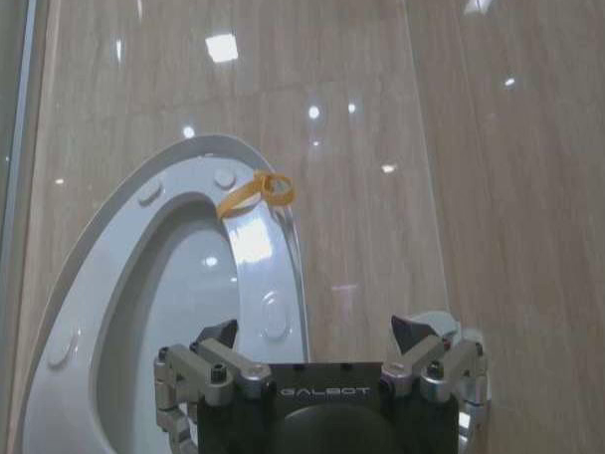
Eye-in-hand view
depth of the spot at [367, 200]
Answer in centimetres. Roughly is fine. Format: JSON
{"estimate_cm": 80}

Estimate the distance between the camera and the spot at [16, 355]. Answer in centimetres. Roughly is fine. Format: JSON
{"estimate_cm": 79}

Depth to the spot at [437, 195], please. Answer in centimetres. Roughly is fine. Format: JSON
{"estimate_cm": 66}

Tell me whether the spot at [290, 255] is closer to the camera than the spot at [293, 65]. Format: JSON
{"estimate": true}

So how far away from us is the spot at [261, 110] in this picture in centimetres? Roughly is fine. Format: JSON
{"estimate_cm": 87}

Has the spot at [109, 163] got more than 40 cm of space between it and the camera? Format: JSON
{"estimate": true}

